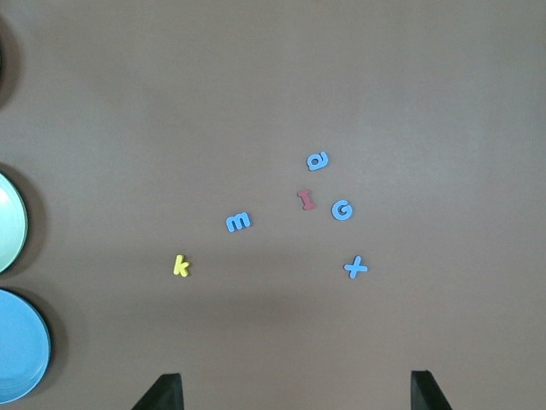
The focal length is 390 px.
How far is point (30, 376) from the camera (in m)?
0.650
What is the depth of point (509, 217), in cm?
62.4
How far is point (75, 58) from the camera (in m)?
0.608
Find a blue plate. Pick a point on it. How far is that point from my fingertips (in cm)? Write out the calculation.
Where the fingertips would meet: pixel (297, 378), depth ≈ 16.4 cm
Blue plate: pixel (25, 345), depth ≈ 65.0 cm
Forward = object depth - fingertip depth = 65.0 - 16.4 = 48.6 cm
Right of the fingertips ≈ -49.2 cm
Down from the fingertips ≈ 12.3 cm
Total distance = √(forward² + right² + down²) = √(48.6² + (-49.2)² + 12.3²) = 70.2 cm
